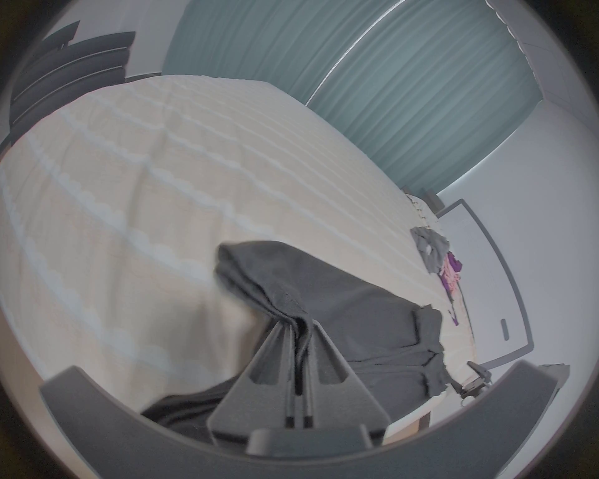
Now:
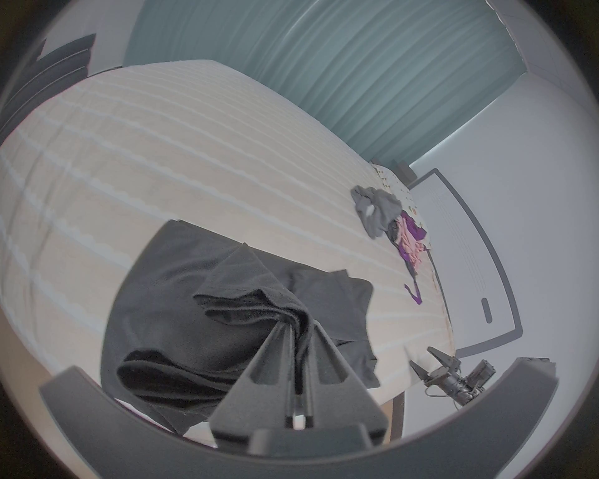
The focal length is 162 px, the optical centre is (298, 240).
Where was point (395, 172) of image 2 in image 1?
[426, 202]
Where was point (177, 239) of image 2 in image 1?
[376, 298]
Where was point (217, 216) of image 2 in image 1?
[378, 273]
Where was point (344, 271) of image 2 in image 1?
[429, 304]
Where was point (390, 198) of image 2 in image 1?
[442, 240]
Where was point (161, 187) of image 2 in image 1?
[343, 249]
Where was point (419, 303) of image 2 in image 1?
[456, 325]
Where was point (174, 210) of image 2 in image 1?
[359, 271]
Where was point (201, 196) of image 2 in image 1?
[365, 256]
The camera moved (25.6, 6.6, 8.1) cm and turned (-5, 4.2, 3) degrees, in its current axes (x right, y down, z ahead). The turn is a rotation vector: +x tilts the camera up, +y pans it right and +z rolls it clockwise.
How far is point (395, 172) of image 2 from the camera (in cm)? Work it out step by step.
In image 1: (426, 202)
Lens distortion: too large to triangulate
Depth ≈ 149.4 cm
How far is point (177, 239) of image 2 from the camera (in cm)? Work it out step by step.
In image 1: (376, 298)
Lens distortion: too large to triangulate
Depth ≈ 16.8 cm
